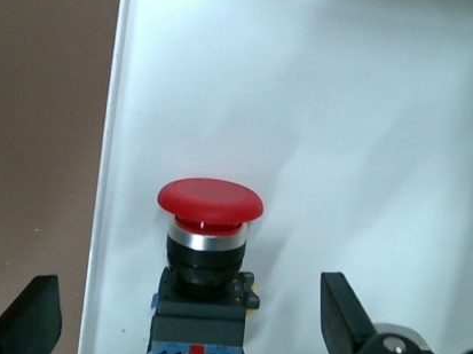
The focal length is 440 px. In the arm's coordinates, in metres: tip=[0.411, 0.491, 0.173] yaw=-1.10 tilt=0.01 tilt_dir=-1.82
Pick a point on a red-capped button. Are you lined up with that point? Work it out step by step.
Red-capped button: pixel (220, 203)
Going straight down, the gripper lands at: (193, 247)
Gap right in the picture ≈ 0.013 m
Gap up in the picture ≈ 0.018 m
Picture right, in the arm's axes = (cos(yaw), sin(yaw)) = (cos(-1.10), sin(-1.10)) = (0.454, -0.891)
Picture up, in the arm's axes = (-sin(yaw), cos(yaw)) = (0.891, 0.454)
Move = gap right × picture right + gap up × picture up = 0.013 × (0.454, -0.891) + 0.018 × (0.891, 0.454) = (0.022, -0.003) m
Target = tip + move = (0.411, 0.491) + (0.022, -0.003) = (0.433, 0.488) m
Distance to move = √(0.022² + (-0.003)²) = 0.022 m
Lined up (within 0.02 m)? 0.022 ≥ 0.02, so no
